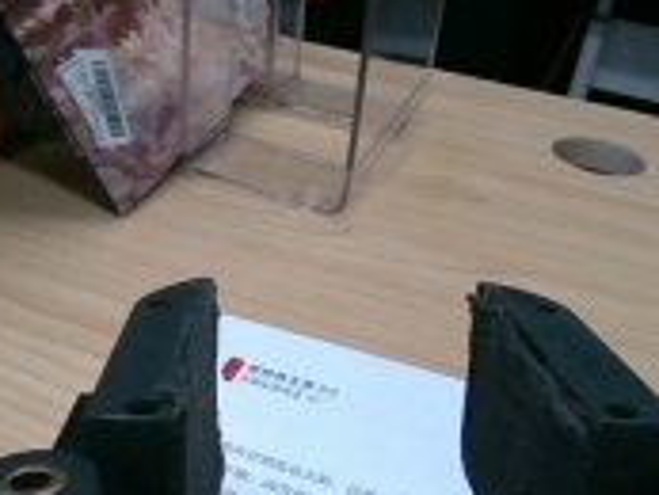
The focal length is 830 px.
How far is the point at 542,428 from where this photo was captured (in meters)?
0.085

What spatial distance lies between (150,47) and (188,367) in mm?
307

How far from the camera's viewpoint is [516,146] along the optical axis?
465mm

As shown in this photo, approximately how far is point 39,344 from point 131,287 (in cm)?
4.6

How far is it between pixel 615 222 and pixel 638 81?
1.565m

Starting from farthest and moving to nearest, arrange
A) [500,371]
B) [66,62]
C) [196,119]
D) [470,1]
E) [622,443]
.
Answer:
[470,1] → [196,119] → [66,62] → [500,371] → [622,443]

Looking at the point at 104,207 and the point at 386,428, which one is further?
the point at 104,207

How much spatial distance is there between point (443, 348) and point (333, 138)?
0.591ft

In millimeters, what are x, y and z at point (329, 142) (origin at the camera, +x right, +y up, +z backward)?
(-1, 54, -440)

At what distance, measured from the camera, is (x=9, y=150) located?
392 mm

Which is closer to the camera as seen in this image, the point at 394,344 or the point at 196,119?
the point at 394,344

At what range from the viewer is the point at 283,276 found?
32.5 cm

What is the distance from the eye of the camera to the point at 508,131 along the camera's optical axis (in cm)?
48.2

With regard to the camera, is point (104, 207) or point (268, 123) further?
point (268, 123)

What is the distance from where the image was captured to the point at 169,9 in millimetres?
379

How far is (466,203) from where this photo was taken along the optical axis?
0.397 meters

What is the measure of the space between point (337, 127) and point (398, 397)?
27.1 cm

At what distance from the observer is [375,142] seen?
1.264ft

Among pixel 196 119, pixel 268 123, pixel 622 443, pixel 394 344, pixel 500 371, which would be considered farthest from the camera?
pixel 268 123

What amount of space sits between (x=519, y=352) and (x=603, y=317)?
246mm

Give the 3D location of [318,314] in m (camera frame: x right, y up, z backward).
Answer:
(-0.005, -0.025, -0.305)

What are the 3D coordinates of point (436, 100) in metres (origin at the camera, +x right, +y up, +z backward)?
(0.063, 0.087, -0.511)

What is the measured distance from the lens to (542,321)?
0.316 feet
